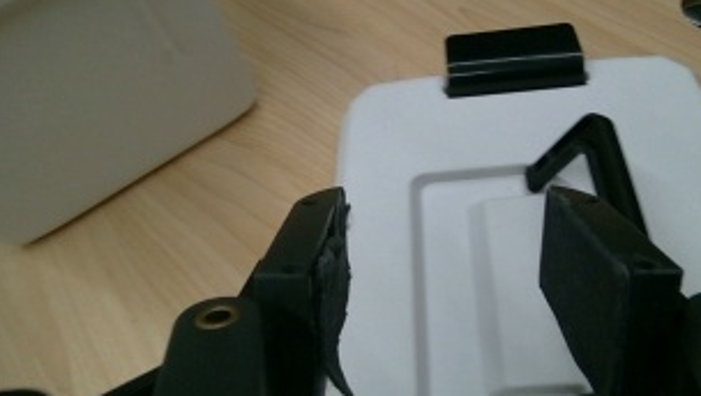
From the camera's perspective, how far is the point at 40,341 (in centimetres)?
25.7

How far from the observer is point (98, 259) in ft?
0.900

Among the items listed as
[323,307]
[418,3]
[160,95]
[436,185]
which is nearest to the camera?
[323,307]

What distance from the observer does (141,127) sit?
267 millimetres

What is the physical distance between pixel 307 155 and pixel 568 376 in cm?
17.3

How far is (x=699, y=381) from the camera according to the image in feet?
0.190

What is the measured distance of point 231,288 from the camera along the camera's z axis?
0.248 metres

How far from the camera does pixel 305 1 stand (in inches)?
13.82

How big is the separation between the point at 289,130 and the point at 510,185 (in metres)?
0.133

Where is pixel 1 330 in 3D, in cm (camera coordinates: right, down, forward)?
(-17.0, 6.5, 26.5)

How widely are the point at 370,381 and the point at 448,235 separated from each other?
69 millimetres

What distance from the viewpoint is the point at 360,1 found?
340 millimetres

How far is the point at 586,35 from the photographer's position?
0.284 metres

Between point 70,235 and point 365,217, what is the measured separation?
0.170m

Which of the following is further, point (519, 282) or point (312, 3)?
point (312, 3)

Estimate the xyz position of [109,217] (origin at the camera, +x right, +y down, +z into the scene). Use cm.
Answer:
(-13.0, 1.1, 28.7)

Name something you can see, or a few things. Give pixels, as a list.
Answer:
- black handle [591, 162]
